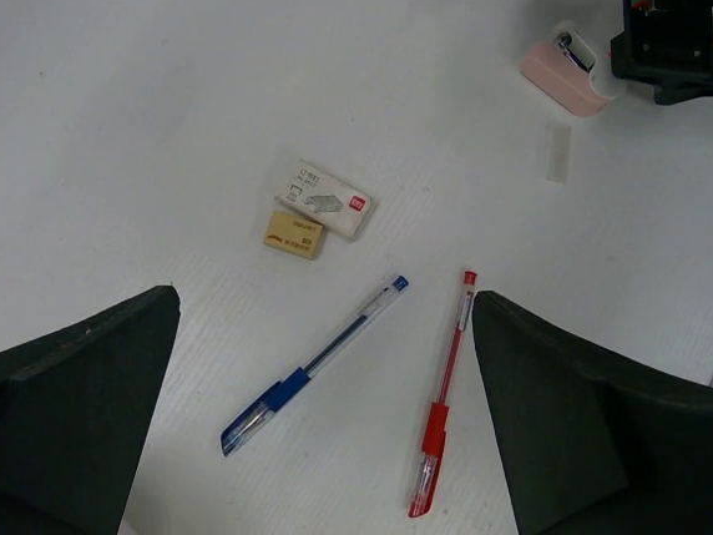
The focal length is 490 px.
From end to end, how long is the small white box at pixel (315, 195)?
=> I make the small white box at pixel (315, 195) about 2.0 inches.
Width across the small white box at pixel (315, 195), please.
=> I'd estimate 1.1 inches.
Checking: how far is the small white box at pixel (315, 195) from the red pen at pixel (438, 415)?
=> My estimate is 6.0 inches.
